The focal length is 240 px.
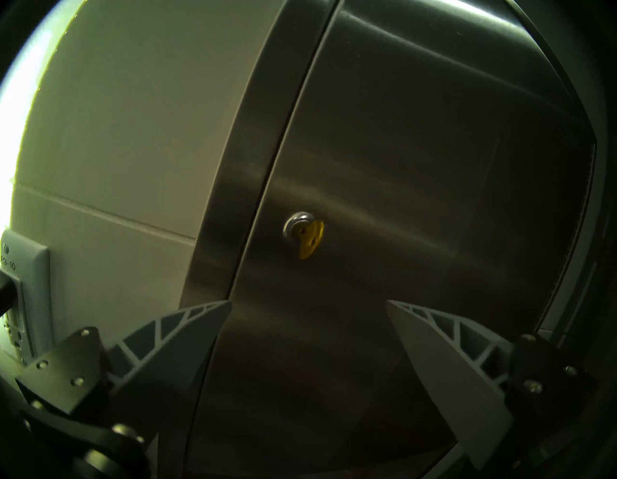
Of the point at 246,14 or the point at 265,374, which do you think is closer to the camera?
the point at 246,14

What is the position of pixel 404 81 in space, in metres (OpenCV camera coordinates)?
(0.055, -0.088, 0.121)

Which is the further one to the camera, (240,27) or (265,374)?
(265,374)

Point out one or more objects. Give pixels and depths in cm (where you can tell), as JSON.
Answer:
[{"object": "wall outlet", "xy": [26, 293]}, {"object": "small brass key", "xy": [308, 239], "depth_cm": 12.9}, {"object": "round silver lock disc", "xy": [296, 223], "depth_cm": 12.7}]

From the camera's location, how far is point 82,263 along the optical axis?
0.101 metres

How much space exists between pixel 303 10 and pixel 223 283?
5.71 inches

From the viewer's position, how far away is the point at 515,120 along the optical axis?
0.454 ft

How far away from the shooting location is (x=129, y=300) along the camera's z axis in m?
0.112

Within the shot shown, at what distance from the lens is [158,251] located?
0.111 meters

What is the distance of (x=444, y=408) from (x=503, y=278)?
0.528 ft

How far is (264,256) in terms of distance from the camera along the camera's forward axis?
12.7cm

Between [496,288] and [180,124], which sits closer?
[180,124]

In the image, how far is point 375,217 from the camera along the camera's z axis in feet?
0.448

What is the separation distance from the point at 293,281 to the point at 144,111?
0.114 m

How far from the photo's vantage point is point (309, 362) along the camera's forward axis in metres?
0.158

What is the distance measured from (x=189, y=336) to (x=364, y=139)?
0.122 m

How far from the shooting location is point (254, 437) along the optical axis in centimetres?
17.3

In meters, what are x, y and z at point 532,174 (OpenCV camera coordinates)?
(0.179, -0.050, 0.154)
